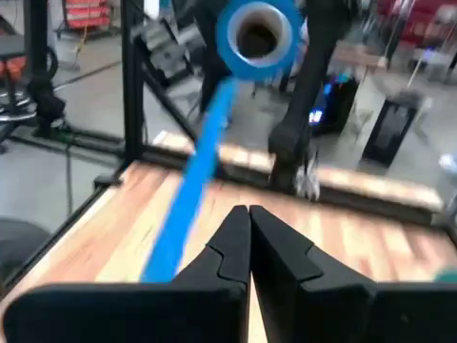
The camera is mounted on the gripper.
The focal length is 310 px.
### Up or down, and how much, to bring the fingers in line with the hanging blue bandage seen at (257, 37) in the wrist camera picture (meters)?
up: 0.07 metres

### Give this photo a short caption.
Unrolling blue strip above a wooden table

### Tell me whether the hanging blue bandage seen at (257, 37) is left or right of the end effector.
right

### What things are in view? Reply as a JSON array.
["blue roll with a hanging strip", "wooden work surface", "black frame", "black gripper fingers", "grey floor", "red items in the background"]

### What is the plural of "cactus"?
Cacti or cactuses

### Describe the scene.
A roll of blue material hangs from a dark frame, with a loose strip trailing down over a wooden work surface. Black gripper fingers show at the bottom edge. The background is a blurry, cluttered room with a grey floor and some red items.

